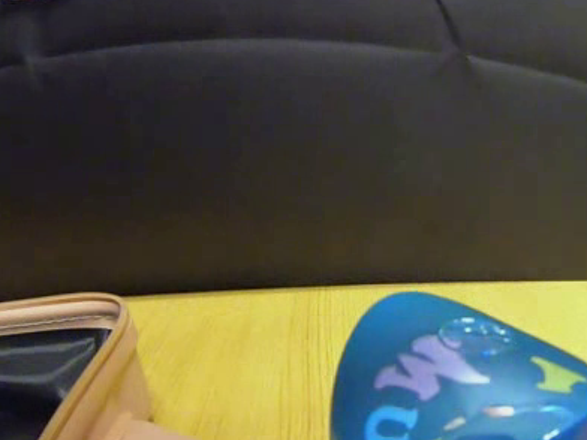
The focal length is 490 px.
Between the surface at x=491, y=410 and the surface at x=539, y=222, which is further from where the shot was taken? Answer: the surface at x=539, y=222
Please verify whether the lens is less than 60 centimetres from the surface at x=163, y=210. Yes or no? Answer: yes
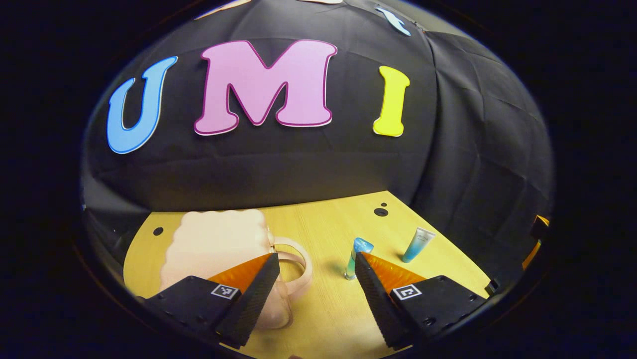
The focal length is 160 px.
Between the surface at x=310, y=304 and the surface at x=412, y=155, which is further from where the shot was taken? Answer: the surface at x=412, y=155
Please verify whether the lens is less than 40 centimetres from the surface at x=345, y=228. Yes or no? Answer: no
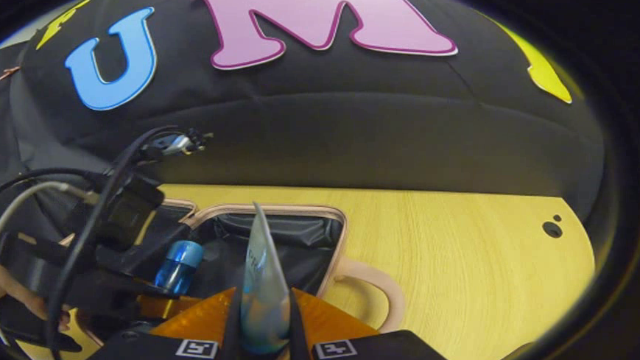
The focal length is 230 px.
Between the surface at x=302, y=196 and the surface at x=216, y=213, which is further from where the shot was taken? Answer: the surface at x=302, y=196
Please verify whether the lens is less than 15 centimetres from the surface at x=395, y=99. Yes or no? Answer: no
